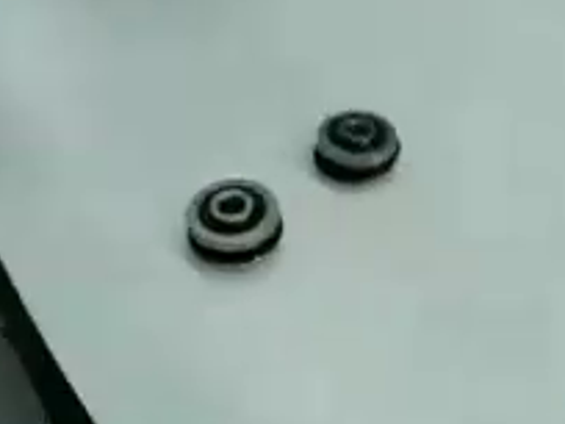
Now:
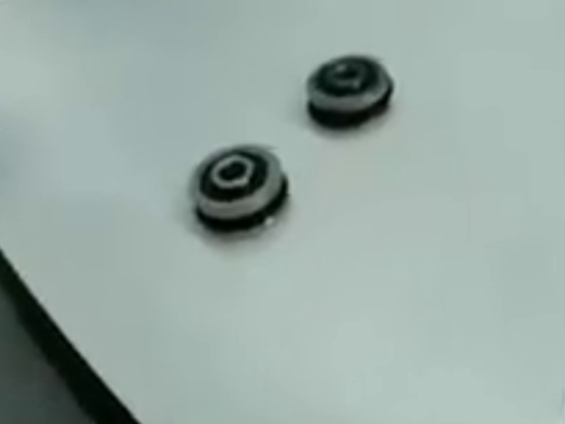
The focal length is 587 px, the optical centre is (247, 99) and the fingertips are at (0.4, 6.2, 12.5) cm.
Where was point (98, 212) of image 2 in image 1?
[93, 232]
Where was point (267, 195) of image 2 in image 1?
[262, 234]
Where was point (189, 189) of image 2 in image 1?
[186, 216]
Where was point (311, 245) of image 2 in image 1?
[300, 291]
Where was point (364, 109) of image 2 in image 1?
[369, 167]
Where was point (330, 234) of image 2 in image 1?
[320, 283]
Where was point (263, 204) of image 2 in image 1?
[257, 243]
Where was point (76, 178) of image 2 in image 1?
[74, 185]
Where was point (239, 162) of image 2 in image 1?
[239, 196]
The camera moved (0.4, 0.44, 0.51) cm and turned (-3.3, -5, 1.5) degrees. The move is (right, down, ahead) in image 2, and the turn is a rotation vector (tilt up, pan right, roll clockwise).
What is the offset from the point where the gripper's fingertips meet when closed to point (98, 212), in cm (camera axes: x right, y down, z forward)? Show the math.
Same point in image 1: (93, 232)
Lens distortion: too large to triangulate
Estimated depth ≈ 28.4 cm
Right of the camera ≈ -7.5 cm
Down from the camera ≈ 5.6 cm
From the fingertips = (right, down, depth) − fingertips = (-7.5, 5.6, 28.4) − (0.4, 6.2, 12.5) = (-7.9, -0.6, 15.9) cm
Between the fingers? no
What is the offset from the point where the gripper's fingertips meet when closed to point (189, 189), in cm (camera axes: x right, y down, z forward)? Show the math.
Same point in image 1: (186, 216)
Lens distortion: too large to triangulate
Estimated depth ≈ 25.6 cm
Right of the camera = (x − centre x) × depth ÷ focal length = (189 − 247) × 25.6 ÷ 587 = -2.5 cm
Down from the camera = (y − centre y) × depth ÷ focal length = (189 − 99) × 25.6 ÷ 587 = 3.9 cm
From the fingertips = (right, down, depth) − fingertips = (-2.5, 3.9, 25.6) − (0.4, 6.2, 12.5) = (-2.9, -2.3, 13.1) cm
Between the fingers? no
